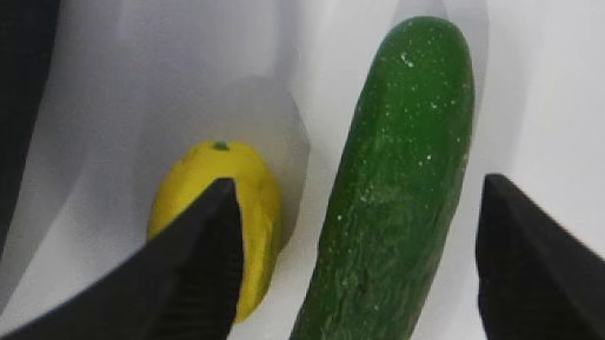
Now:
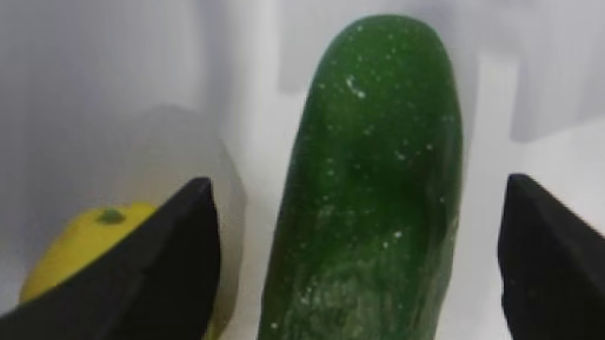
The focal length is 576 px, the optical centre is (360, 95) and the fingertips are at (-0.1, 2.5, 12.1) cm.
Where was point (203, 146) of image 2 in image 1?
[279, 104]
